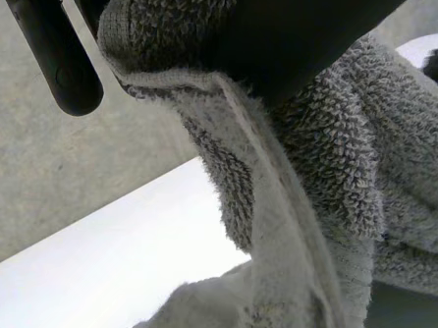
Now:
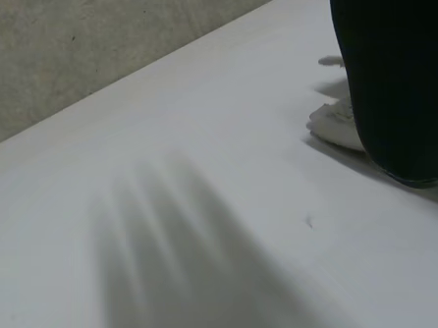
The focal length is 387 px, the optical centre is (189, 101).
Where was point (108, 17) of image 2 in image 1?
[95, 146]
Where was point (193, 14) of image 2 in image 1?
[178, 140]
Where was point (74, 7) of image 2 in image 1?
[62, 138]
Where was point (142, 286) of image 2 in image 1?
out of view
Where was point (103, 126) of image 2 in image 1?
[81, 272]
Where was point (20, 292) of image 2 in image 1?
out of view
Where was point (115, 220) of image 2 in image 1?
out of view
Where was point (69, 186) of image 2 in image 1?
out of view
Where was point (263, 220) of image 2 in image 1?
out of view
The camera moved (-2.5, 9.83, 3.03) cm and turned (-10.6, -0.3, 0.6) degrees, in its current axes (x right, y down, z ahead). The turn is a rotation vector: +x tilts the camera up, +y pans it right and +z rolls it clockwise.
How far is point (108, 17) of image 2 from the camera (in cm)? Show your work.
Same point in image 1: (95, 146)
Lens distortion: small
Corrected for the turn = (95, 146) rotated by (10.6, 0.3, -0.6) degrees = (98, 75)
Shift in y = 75 - 17 = 58 px
Pixels from centre = 75 - 101 = -26 px
Depth = (focal length * move down - pixels from centre * move ahead) / shift = (387 * 9.83 - (-26) * 3.03) / 58 = (3804.21 - (-78.78)) / 58 = 3882.99 / 58 = 66.9 cm
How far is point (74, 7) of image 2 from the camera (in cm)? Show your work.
Same point in image 1: (62, 138)
Lens distortion: small
Corrected for the turn = (62, 138) rotated by (10.6, 0.3, -0.6) degrees = (64, 68)
Shift in y = 68 - 7 = 61 px
Pixels from centre = 68 - 101 = -33 px
Depth = (focal length * move down - pixels from centre * move ahead) / shift = (387 * 9.83 - (-33) * 3.03) / 61 = (3804.21 - (-99.99)) / 61 = 3904.2 / 61 = 64.0 cm
